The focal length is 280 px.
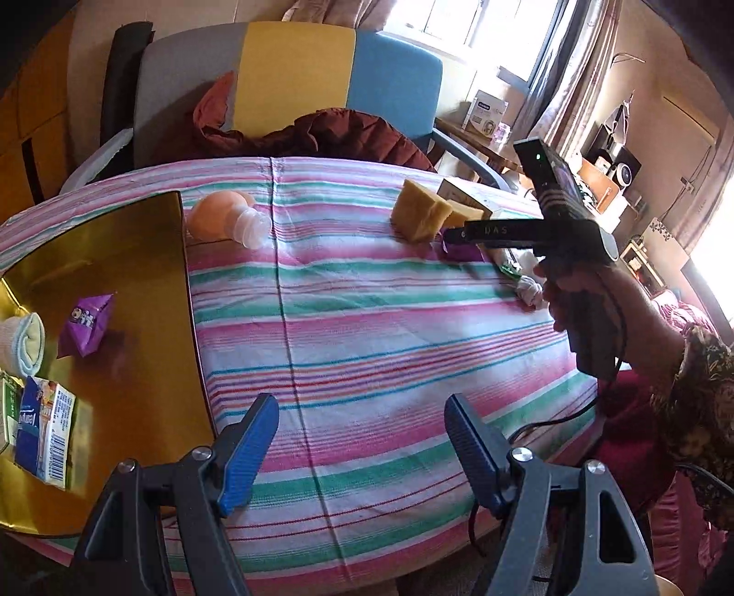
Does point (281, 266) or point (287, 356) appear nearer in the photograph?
point (287, 356)

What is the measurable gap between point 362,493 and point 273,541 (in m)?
0.061

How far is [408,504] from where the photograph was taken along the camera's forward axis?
14.7 centimetres

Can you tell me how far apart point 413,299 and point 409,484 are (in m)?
0.163

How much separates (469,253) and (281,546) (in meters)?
0.338

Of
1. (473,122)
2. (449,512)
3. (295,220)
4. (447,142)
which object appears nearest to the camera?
(449,512)

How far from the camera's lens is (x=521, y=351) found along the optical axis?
9.98 inches

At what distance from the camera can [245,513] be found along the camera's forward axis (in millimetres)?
122

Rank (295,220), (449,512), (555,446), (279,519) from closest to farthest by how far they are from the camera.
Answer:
1. (279,519)
2. (449,512)
3. (555,446)
4. (295,220)

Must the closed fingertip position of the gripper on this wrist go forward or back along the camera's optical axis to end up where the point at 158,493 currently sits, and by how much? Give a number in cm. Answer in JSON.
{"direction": "back", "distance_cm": 7.5}

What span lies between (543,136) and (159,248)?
1901 millimetres

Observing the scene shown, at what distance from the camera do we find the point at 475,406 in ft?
0.655

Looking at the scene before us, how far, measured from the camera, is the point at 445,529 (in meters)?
0.140

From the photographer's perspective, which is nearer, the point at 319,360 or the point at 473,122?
the point at 319,360

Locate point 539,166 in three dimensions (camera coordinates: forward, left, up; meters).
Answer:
(0.174, -0.149, 0.128)

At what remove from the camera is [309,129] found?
21.03 inches

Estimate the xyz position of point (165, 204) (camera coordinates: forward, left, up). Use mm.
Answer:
(217, 196, 117)

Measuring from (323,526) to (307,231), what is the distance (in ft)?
0.890

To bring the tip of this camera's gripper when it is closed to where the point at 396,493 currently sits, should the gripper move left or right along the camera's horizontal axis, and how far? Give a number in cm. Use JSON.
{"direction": "right", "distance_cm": 2.2}

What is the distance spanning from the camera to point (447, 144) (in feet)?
2.882

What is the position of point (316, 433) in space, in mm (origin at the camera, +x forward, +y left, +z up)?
(164, 28, -70)

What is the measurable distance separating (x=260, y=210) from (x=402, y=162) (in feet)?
1.507

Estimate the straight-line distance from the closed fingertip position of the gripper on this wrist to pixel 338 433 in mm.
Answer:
53

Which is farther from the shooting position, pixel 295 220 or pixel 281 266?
pixel 295 220

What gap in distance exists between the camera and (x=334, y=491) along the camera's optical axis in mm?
143

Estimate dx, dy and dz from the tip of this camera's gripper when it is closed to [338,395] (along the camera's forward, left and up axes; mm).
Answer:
(53, 15, -16)

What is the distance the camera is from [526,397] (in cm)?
21.8
